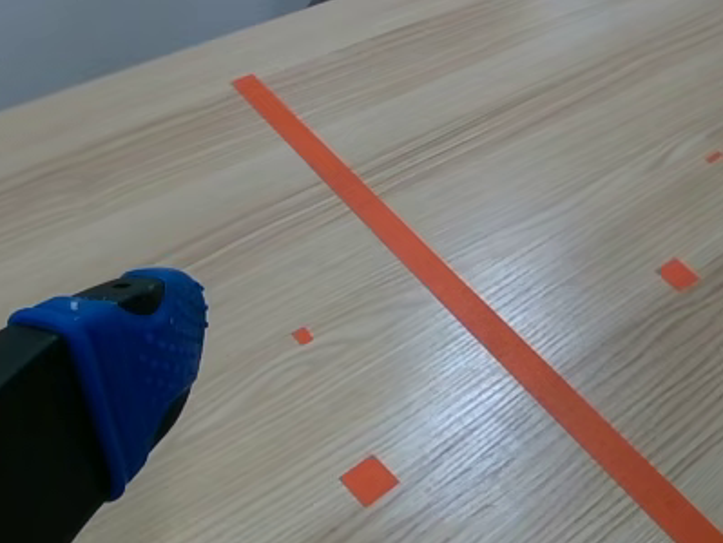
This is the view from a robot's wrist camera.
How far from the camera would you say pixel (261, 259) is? 426 mm.
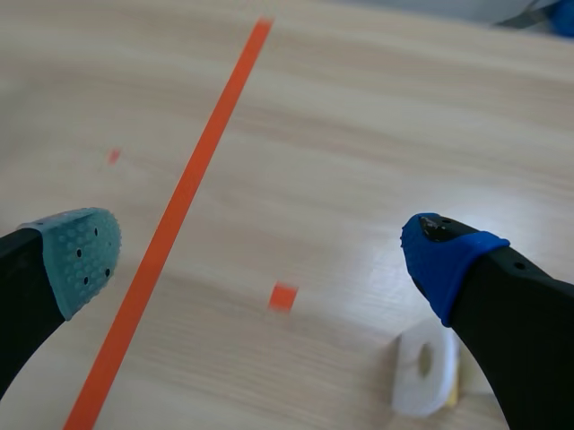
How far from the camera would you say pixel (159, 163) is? 341 mm.
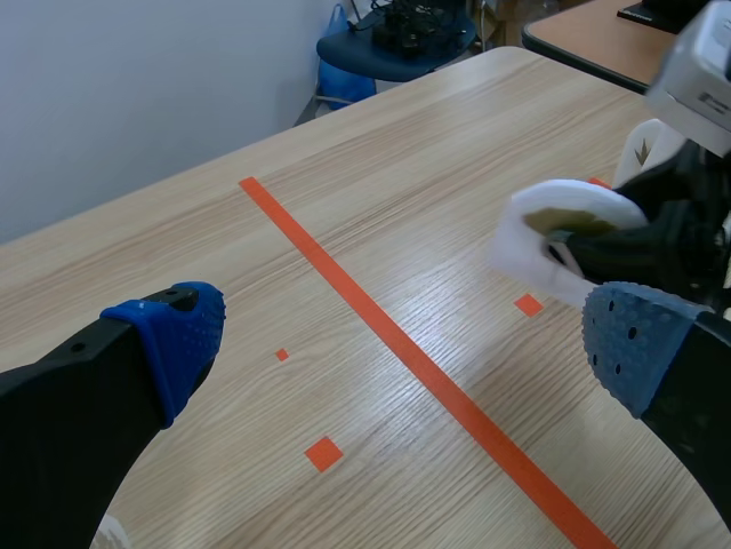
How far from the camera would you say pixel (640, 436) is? 319 mm.
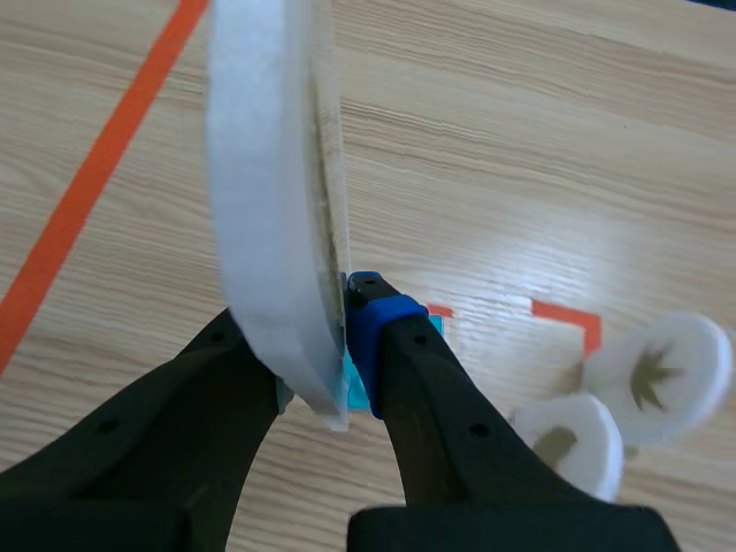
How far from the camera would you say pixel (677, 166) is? 316 mm.
